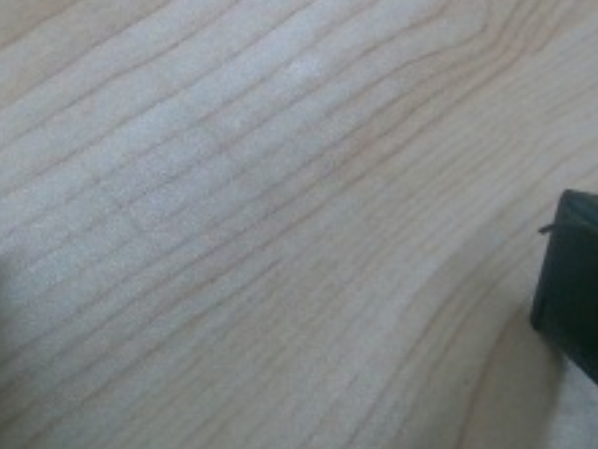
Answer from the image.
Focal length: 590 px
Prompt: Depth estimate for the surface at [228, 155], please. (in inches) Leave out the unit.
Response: 4.2

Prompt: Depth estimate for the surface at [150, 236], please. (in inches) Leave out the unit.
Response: 3.9

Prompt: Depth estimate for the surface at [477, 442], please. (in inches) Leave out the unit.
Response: 3.8

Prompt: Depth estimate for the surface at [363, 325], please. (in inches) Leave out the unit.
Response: 4.0

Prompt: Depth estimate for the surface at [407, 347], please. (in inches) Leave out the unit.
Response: 4.0

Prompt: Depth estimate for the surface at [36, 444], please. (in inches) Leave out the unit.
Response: 3.4

